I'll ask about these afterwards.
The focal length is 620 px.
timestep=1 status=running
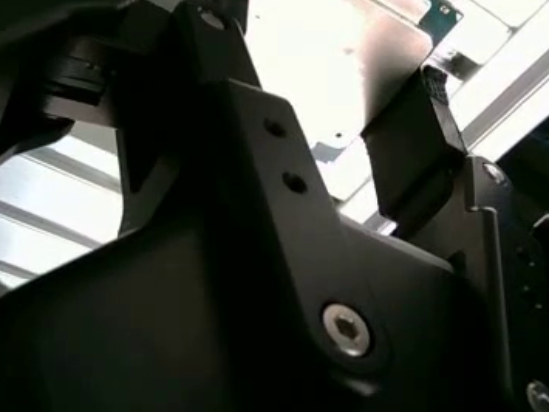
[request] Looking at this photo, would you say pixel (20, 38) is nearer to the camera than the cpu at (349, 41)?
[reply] yes
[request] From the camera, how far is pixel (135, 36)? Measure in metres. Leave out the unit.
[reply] 0.109
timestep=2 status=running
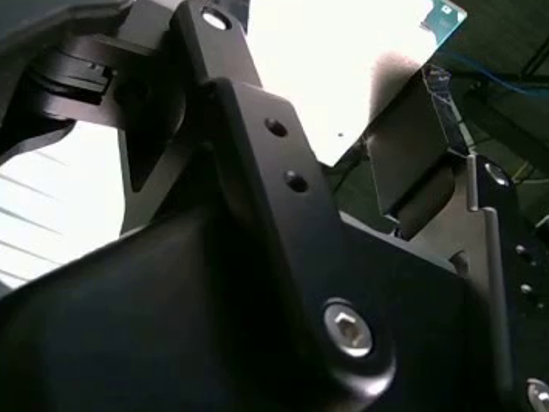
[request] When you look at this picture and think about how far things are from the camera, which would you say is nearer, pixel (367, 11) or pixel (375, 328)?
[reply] pixel (375, 328)
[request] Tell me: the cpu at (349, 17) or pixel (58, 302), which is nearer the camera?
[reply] pixel (58, 302)
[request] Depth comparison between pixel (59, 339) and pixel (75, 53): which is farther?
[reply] pixel (75, 53)
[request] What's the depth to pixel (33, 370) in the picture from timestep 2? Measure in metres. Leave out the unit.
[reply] 0.057
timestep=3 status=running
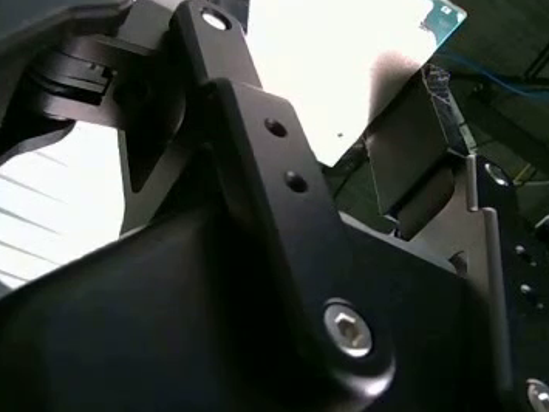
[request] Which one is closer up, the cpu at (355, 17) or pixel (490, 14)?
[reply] cpu at (355, 17)
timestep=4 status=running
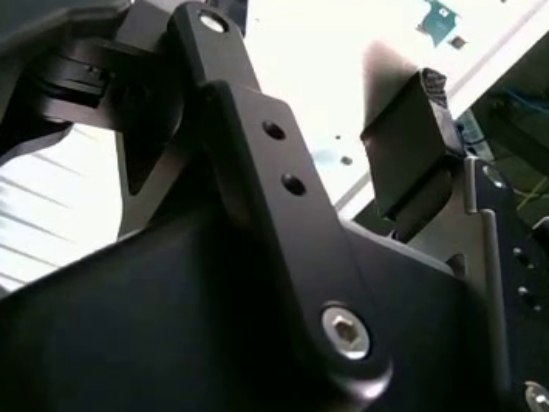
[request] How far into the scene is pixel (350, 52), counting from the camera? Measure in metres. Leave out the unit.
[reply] 0.152
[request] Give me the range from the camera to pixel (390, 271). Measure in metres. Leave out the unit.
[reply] 0.094
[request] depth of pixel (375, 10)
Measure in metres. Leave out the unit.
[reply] 0.147
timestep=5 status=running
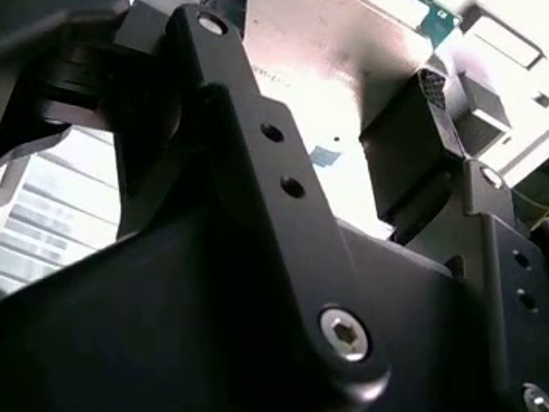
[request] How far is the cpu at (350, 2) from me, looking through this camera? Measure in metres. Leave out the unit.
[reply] 0.143
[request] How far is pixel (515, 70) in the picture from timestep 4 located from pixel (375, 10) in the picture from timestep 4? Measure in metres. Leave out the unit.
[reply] 1.266
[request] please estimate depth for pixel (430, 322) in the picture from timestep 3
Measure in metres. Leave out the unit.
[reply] 0.090
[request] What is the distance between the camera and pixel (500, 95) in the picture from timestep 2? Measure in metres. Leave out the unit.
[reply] 1.343
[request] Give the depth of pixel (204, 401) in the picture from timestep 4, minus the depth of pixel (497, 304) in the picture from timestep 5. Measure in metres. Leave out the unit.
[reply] -0.027
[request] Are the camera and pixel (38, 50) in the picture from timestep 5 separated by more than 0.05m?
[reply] yes
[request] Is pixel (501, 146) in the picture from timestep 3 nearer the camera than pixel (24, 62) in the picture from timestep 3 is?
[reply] no
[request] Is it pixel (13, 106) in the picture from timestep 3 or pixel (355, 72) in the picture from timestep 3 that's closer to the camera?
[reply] pixel (13, 106) in the picture from timestep 3
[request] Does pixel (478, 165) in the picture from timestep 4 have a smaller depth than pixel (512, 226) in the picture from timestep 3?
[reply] no
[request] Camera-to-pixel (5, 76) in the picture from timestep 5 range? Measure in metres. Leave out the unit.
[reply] 0.086
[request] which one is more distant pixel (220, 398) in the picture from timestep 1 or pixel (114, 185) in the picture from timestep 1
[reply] pixel (114, 185) in the picture from timestep 1
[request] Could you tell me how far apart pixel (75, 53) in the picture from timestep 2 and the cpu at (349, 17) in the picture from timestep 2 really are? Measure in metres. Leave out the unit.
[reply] 0.070
